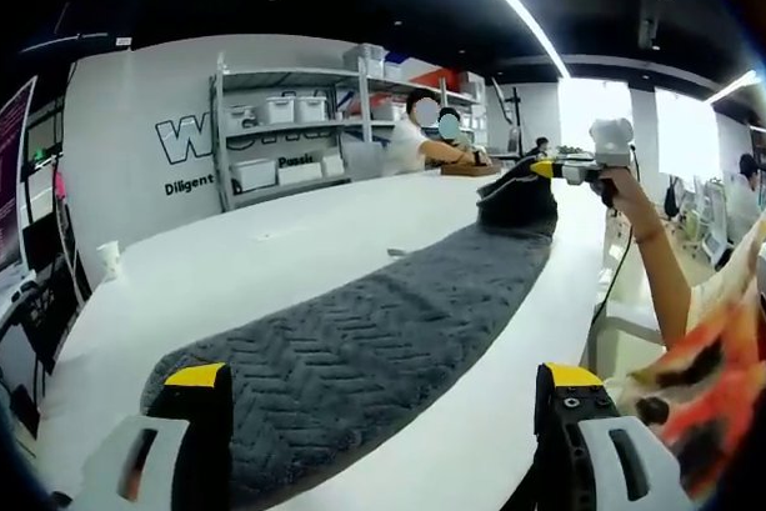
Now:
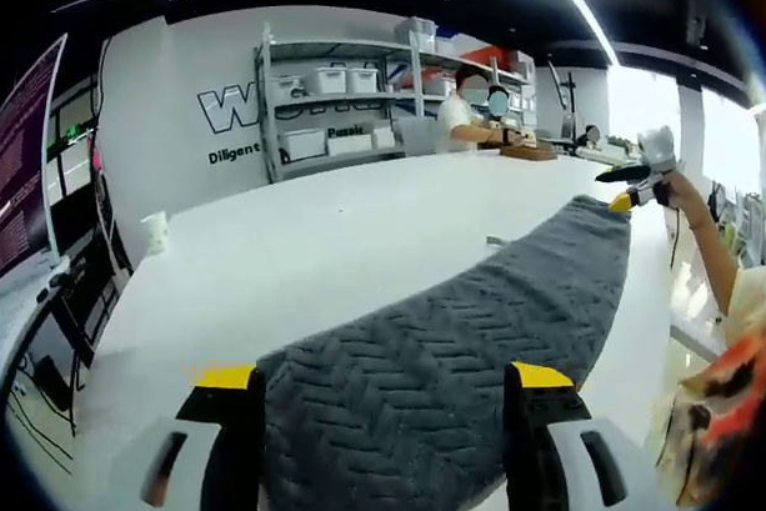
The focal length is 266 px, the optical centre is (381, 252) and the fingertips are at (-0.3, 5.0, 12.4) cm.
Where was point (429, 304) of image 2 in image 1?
[307, 309]
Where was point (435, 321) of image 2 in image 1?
[307, 324]
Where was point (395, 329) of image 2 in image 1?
[271, 330]
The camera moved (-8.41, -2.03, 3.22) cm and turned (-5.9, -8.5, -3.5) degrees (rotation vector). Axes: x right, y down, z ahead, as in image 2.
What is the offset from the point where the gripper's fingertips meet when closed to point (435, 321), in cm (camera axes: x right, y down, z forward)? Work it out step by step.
Match in image 1: (307, 324)
Lens distortion: too large to triangulate
Estimated depth: about 22.3 cm
Right of the camera: about 4.7 cm
Down from the camera: about 6.1 cm
Offset = (right, down, depth) - fingertips = (4.7, 6.1, 22.3) - (-0.3, 5.0, 12.4) = (5.0, 1.1, 9.9) cm
Between the fingers? no
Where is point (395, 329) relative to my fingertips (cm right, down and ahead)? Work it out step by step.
Match in image 1: (271, 330)
Lens distortion: too large to triangulate
Estimated depth: about 21.8 cm
Right of the camera: about 1.2 cm
Down from the camera: about 6.5 cm
Offset = (right, down, depth) - fingertips = (1.2, 6.5, 21.8) - (-0.3, 5.0, 12.4) = (1.5, 1.5, 9.4) cm
Between the fingers? no
